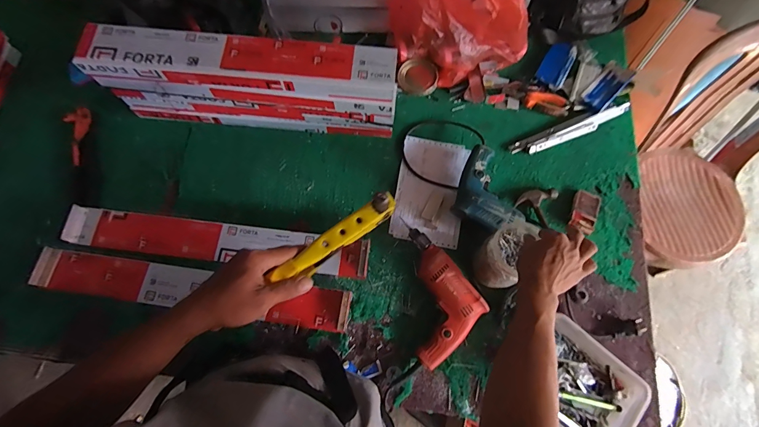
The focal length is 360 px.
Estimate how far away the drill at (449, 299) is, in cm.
70.7
